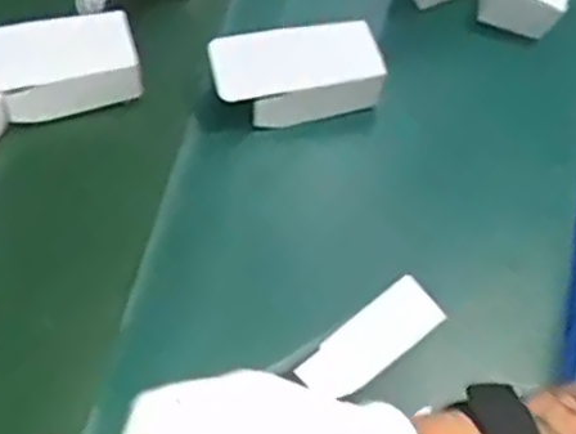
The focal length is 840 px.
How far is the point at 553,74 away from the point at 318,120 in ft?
0.751

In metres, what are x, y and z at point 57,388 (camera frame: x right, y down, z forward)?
(-0.215, 0.159, 0.763)

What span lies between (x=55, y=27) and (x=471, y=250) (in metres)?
0.436

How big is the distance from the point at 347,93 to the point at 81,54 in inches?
9.27

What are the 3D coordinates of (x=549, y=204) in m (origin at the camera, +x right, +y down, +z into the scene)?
(0.241, -0.011, 0.812)

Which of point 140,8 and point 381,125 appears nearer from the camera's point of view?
point 140,8

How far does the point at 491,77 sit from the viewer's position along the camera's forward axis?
82.7cm

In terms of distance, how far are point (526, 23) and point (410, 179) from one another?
175mm

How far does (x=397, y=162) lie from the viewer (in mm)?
841

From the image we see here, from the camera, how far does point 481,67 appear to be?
82.9cm

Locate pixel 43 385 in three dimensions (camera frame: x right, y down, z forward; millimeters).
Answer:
(-228, 156, 761)

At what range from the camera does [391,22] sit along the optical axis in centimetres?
83.3

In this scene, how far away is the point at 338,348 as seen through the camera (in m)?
0.603

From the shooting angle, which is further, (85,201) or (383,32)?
(383,32)

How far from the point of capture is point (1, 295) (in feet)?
2.444

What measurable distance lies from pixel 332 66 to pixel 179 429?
482mm

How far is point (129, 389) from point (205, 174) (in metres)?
0.222

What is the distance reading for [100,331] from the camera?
765mm

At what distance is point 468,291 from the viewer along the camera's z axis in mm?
827

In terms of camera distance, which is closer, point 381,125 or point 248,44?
point 248,44

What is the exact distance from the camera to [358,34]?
0.765m
